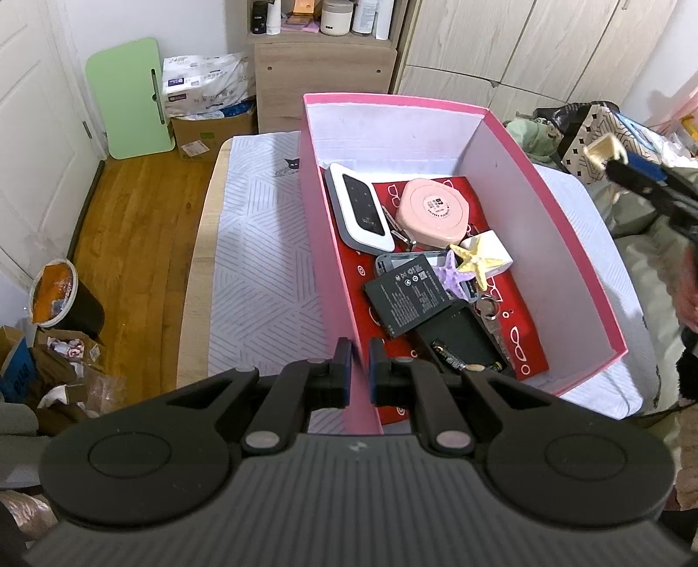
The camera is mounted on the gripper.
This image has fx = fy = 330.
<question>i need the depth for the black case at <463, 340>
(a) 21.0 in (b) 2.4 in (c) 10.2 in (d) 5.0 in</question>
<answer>(c)</answer>
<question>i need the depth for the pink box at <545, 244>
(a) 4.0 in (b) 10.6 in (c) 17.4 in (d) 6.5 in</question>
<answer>(b)</answer>
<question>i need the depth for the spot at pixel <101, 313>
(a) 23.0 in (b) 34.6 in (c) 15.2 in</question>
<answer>(b)</answer>
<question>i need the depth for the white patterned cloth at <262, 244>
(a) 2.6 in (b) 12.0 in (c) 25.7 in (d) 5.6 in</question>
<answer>(b)</answer>
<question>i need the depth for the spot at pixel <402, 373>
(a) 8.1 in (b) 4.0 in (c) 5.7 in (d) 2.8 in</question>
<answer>(b)</answer>
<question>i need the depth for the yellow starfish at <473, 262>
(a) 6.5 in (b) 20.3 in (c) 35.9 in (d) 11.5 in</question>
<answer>(d)</answer>
